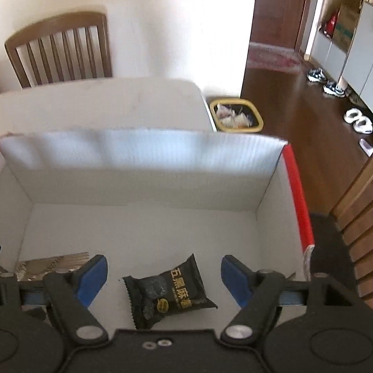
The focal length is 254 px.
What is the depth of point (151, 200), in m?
0.272
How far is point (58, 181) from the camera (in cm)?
25.3
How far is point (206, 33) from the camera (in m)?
0.895
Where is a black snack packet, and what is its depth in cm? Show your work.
Location: (167, 289)
Edges: (130, 305), (202, 281)
Apparent size = sqrt((202 - 130)^2 + (305 - 281)^2) = 76 px
Real size ≈ 6.4 cm
Distance from the camera = focal length * real size / apparent size = 254 * 6.4 / 76 = 21.4 cm
